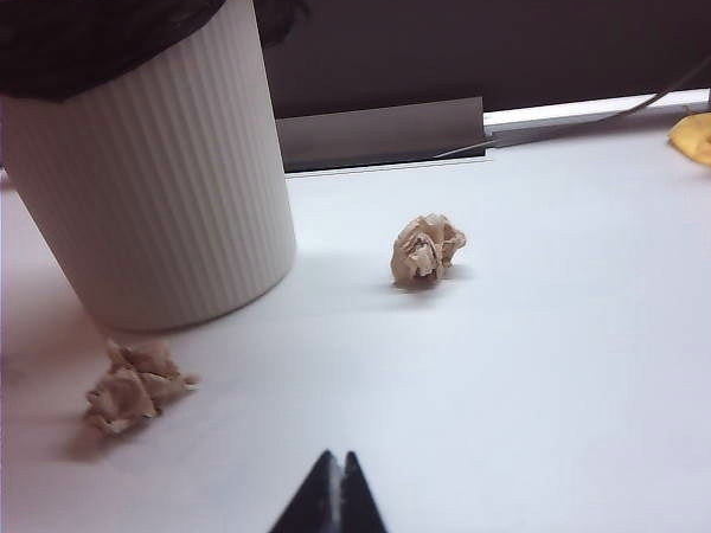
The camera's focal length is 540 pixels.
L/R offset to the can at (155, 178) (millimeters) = left 153
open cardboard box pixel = No open cardboard box in view
